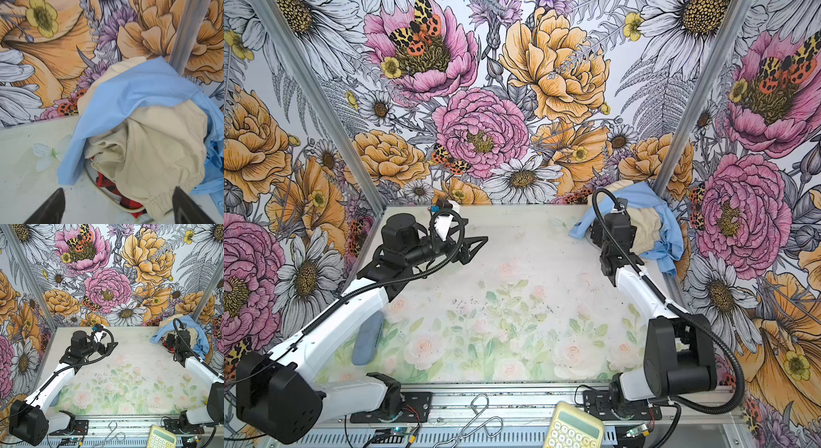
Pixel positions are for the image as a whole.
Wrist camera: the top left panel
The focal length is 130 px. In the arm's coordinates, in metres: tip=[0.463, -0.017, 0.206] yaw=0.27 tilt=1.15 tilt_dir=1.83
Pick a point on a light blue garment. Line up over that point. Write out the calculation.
Light blue garment: at (137, 90)
Spot straight below the gripper: (115, 219)
Offset right in the image ≈ 0.033 m
Offset up in the image ≈ 0.136 m
Image right, in the arm's axes = (cos(yaw), sin(yaw)) = (cos(0.27), sin(0.27)) = (0.964, 0.267)
Image up, in the arm's axes = (-sin(yaw), cos(yaw)) = (-0.267, 0.964)
Move = offset right × image right + offset up × image up = 0.033 × (0.964, 0.267) + 0.136 × (-0.267, 0.964) = (-0.005, 0.140) m
Goal = tip + move = (0.463, -0.017) + (-0.005, 0.140) = (0.458, 0.123) m
Distance to move = √((-0.005)² + 0.140²) = 0.140 m
Lined up already (within 0.02 m)? 0.140 ≥ 0.02, so no
